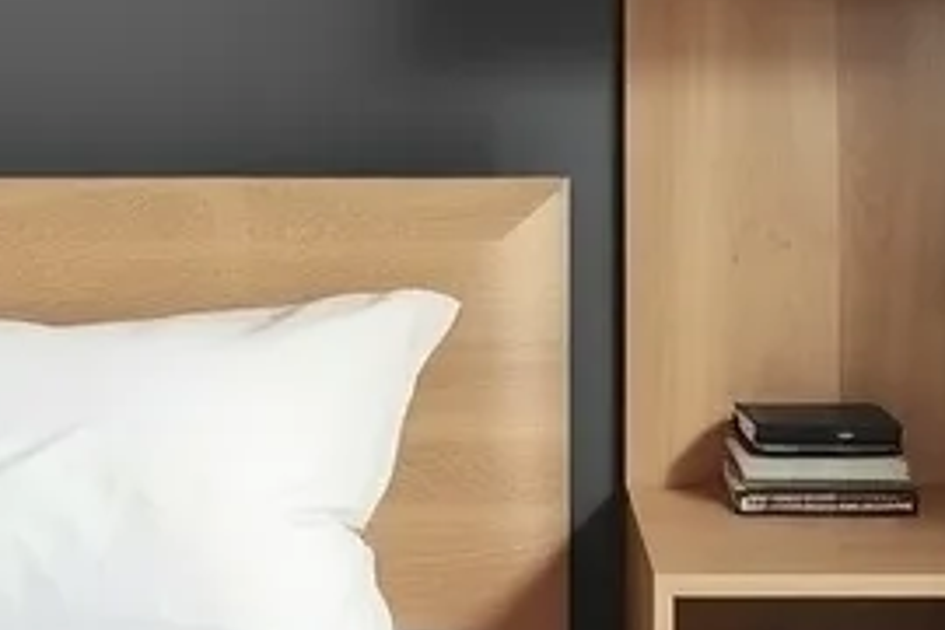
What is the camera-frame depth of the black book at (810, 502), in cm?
268.9
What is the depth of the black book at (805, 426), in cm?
270.3
